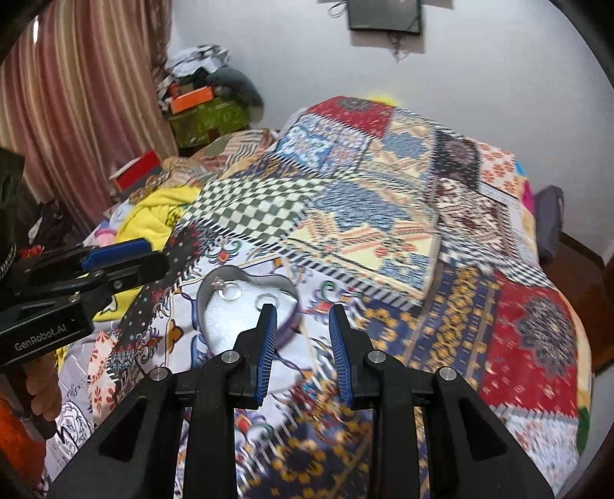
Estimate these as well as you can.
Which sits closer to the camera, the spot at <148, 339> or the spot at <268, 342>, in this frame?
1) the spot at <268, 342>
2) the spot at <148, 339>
1) the spot at <268, 342>
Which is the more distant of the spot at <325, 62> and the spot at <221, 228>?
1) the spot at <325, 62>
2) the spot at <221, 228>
1) the spot at <325, 62>
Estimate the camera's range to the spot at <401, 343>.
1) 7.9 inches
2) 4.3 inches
1) 7.9 inches
